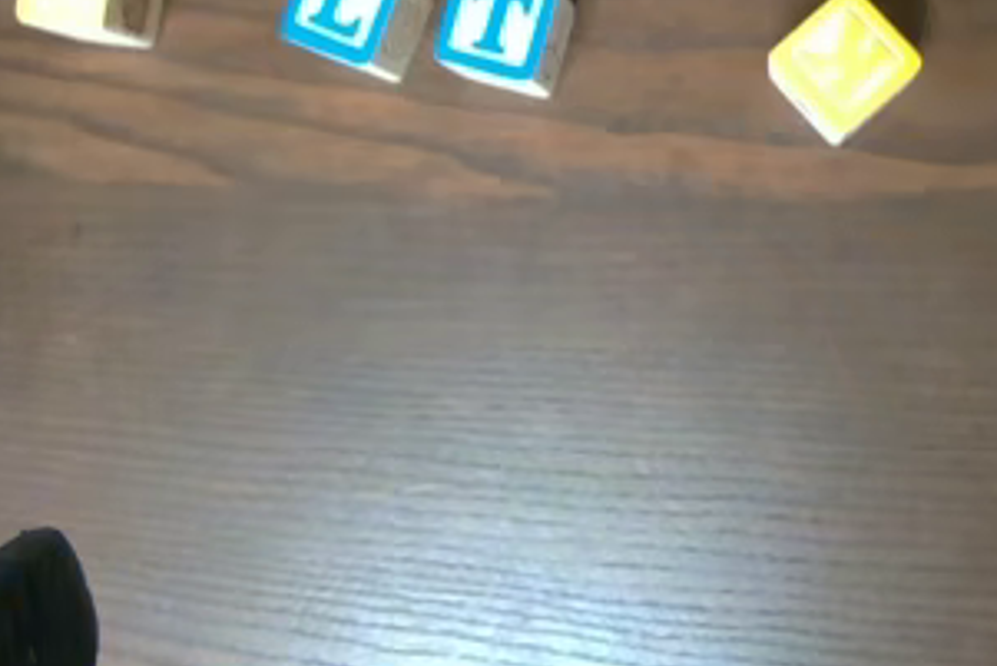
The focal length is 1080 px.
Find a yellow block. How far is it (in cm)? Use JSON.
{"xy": [846, 64], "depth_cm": 28.6}
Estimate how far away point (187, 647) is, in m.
0.337
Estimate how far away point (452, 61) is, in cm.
30.3
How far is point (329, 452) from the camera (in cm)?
33.4
